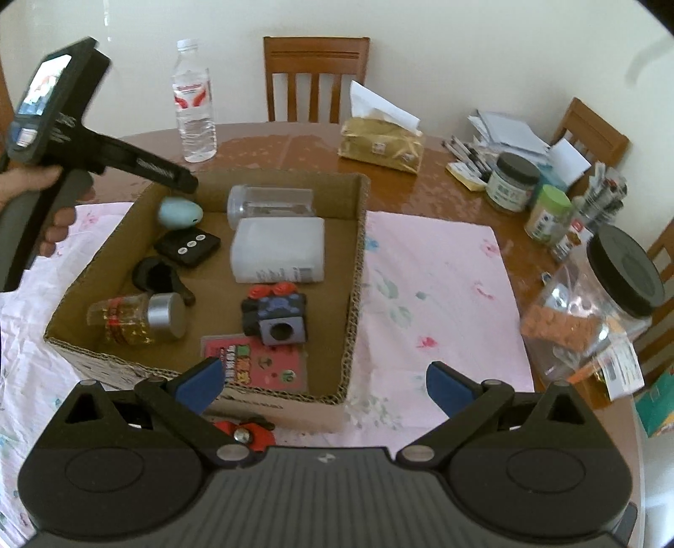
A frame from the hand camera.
What's the camera depth reading for the point at 472,252? Measure in centimetres. No need to be exact. Digits only. Answer: 36
Point to a brown cardboard box. Answer: 358,261
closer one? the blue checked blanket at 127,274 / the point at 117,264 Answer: No blue checked blanket in this image
